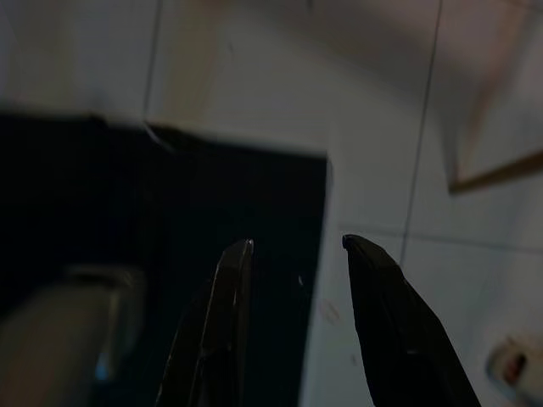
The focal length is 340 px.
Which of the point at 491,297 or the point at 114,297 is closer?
the point at 114,297

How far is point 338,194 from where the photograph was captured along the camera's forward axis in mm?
629

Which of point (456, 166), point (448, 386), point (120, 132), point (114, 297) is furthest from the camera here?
point (456, 166)

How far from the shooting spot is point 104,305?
0.334 metres

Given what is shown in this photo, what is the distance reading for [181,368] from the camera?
6.5 centimetres

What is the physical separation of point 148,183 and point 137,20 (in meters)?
0.249

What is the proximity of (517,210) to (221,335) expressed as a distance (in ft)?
3.177

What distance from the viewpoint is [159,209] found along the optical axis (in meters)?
0.507

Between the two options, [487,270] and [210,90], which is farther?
[487,270]

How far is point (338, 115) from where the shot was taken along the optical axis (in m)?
0.633

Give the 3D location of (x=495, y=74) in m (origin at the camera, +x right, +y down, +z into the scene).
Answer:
(0.530, -0.298, 0.812)

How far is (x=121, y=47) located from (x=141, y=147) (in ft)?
0.504

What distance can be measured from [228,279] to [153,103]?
499 mm

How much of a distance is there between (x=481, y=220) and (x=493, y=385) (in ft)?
1.309

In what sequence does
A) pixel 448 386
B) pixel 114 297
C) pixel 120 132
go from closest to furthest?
pixel 448 386 → pixel 114 297 → pixel 120 132

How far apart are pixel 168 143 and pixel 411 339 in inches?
19.89

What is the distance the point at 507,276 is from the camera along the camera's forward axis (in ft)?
2.714

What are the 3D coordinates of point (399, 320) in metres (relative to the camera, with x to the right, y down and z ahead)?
(0.027, 0.025, 0.072)

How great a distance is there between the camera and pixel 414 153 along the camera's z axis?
71.3cm

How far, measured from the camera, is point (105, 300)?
0.341 m

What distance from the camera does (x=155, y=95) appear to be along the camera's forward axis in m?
0.524

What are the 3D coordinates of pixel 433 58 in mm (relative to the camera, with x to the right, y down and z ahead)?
(358, -312, 755)
